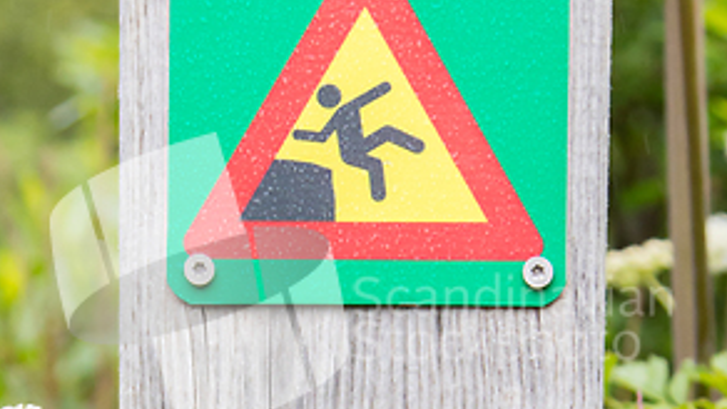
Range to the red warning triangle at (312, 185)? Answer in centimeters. ~36.9 cm
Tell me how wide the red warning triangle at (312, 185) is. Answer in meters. ~0.078 m
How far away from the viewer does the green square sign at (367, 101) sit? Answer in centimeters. ~36.9 cm
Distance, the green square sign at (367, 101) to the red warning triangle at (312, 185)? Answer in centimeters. ~2.5 cm
